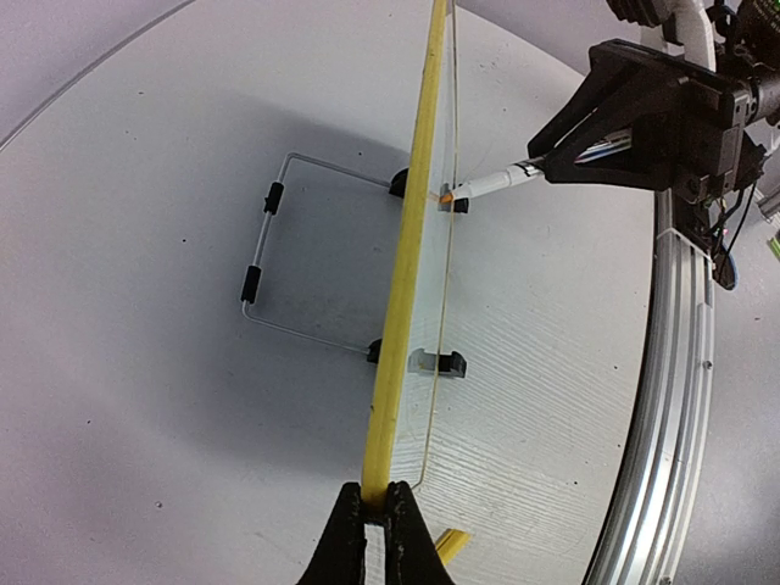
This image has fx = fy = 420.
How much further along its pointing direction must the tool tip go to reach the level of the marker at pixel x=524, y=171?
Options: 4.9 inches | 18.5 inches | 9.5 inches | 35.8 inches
4.9 inches
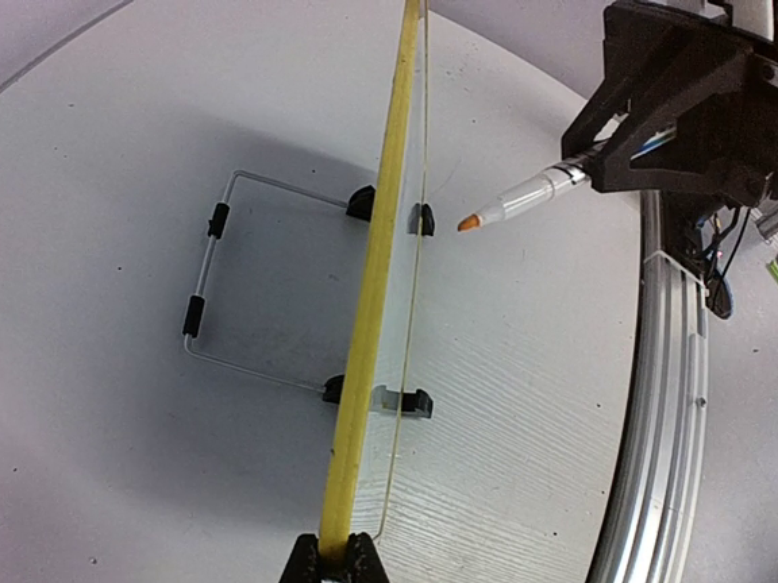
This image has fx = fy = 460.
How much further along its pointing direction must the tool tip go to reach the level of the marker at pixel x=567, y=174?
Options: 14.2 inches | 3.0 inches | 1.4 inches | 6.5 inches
3.0 inches
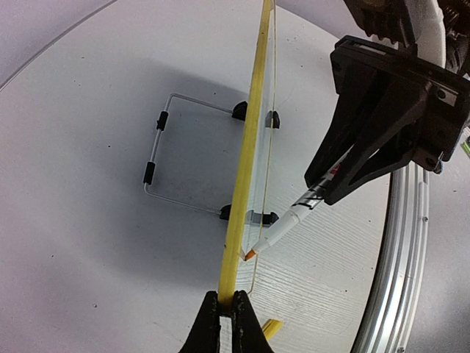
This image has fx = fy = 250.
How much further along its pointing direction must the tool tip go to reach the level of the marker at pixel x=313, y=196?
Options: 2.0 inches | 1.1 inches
2.0 inches
